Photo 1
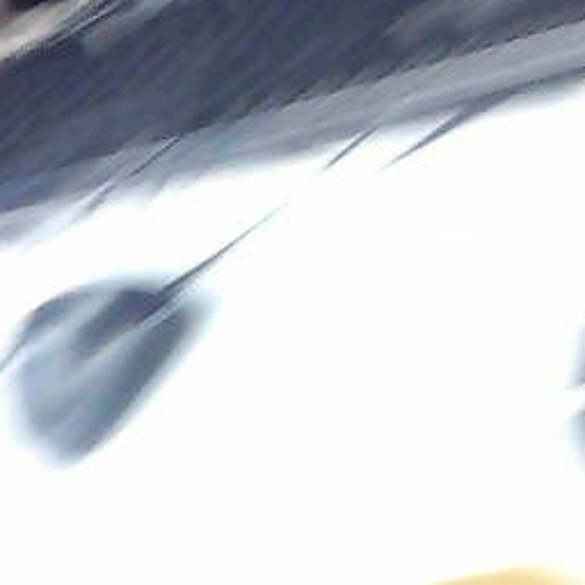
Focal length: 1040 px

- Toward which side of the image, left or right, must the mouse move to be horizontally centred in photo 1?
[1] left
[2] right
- 2
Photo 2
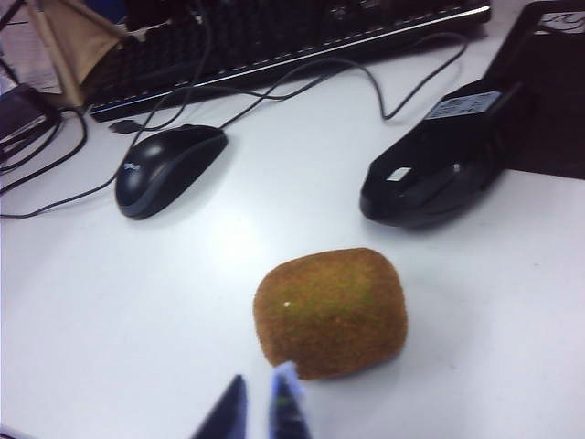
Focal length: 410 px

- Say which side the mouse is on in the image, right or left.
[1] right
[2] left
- 2
